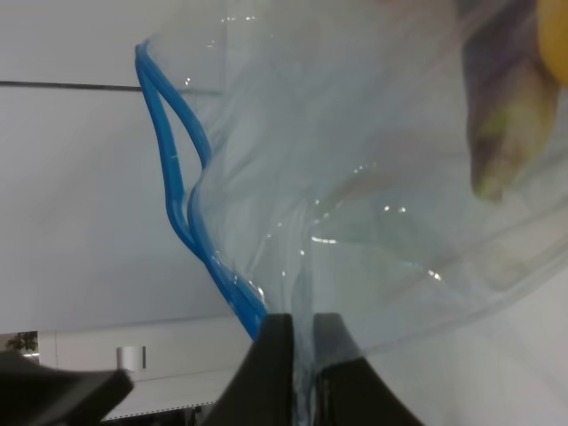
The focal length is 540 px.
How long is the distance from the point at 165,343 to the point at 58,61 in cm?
88.7

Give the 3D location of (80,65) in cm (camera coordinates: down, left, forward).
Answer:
(-16.1, 22.3, 59.2)

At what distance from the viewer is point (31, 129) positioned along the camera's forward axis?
0.617 meters

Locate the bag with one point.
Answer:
[372,177]

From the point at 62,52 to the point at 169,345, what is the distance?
905mm

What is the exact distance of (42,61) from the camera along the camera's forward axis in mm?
583

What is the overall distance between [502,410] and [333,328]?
0.214 meters

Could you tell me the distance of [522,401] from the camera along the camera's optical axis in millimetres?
265

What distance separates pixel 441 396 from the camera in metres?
0.323

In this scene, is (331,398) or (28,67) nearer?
(331,398)

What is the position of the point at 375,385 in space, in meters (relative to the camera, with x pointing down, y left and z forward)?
(0.028, -0.015, 0.088)

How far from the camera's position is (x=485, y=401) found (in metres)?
0.290

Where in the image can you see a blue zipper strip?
(177,204)

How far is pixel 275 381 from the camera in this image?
8.8 cm

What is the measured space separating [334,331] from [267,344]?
1.4 centimetres

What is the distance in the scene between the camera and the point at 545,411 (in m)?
0.252

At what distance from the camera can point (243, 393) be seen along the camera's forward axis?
84mm

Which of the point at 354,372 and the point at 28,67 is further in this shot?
the point at 28,67
